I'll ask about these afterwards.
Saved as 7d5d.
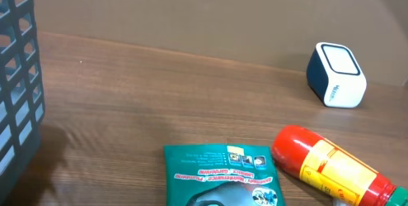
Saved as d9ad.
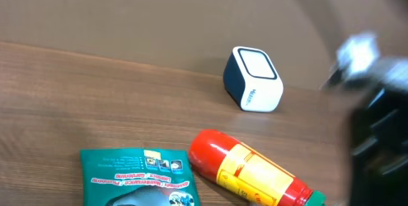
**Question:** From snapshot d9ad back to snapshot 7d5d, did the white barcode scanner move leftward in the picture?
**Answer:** no

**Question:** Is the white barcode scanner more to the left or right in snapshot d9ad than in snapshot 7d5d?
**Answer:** left

